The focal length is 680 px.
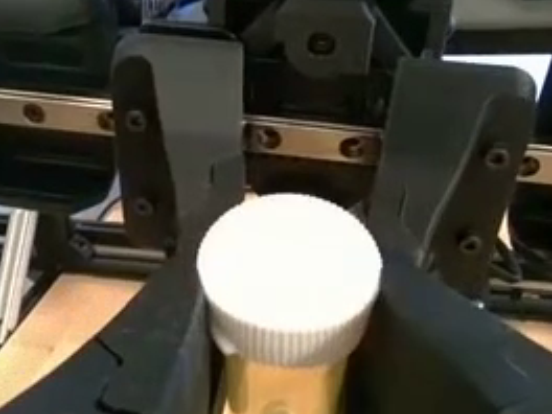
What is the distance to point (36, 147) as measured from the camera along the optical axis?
0.164m

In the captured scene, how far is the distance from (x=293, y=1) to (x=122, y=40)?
0.039 meters

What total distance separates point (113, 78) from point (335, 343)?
0.267ft

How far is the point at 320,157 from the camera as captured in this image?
5.98 inches

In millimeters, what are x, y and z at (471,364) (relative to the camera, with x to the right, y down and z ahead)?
(19, 16, 71)

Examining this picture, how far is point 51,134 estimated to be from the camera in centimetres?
16.1

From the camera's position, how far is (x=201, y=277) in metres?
0.091

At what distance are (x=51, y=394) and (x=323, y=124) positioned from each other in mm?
100

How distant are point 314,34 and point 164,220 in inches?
2.10

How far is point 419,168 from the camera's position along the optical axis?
130 millimetres

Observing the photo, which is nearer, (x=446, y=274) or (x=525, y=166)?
(x=446, y=274)

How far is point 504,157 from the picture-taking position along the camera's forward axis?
5.32 inches

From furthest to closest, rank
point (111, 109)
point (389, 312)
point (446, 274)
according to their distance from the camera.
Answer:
1. point (111, 109)
2. point (446, 274)
3. point (389, 312)

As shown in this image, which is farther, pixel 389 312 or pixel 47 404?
pixel 389 312

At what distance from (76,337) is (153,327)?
0.577 m

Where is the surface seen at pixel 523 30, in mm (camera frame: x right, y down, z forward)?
(300, -216, 838)

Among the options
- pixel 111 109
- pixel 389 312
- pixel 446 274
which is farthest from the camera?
pixel 111 109

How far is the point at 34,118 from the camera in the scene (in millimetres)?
158

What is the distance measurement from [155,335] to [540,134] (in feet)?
0.384

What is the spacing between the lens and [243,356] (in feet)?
0.301

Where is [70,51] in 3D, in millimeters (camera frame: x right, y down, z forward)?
(-47, -36, 149)

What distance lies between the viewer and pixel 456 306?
86 millimetres

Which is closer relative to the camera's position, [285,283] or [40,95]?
[285,283]
